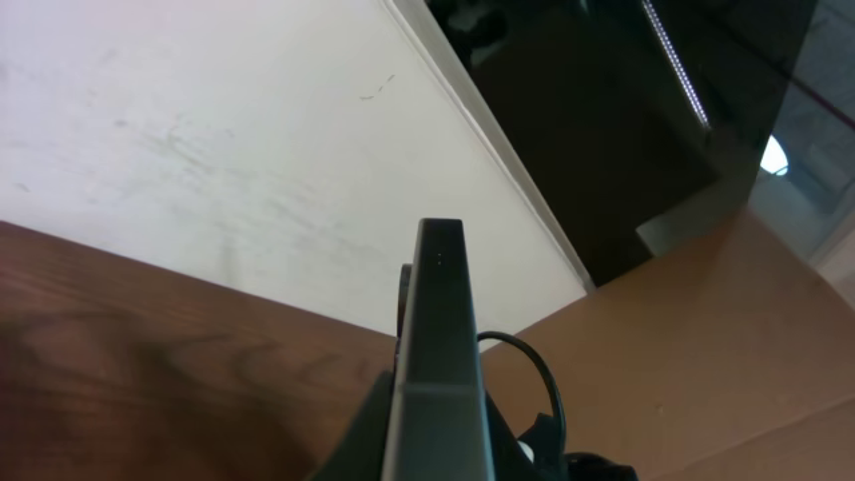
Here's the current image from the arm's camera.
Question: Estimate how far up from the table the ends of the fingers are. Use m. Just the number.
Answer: 0.329

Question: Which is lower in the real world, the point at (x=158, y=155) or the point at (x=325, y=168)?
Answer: point at (x=158, y=155)

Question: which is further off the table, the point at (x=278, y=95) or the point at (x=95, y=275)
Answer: point at (x=278, y=95)

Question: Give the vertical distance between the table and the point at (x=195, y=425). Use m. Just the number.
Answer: 0.000

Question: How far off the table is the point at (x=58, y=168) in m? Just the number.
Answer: 0.075

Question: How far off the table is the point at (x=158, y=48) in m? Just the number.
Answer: 0.211

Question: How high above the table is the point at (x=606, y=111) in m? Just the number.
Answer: 0.516

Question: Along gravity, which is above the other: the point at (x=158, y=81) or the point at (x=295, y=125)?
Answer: point at (x=295, y=125)

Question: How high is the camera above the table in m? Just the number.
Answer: 0.370

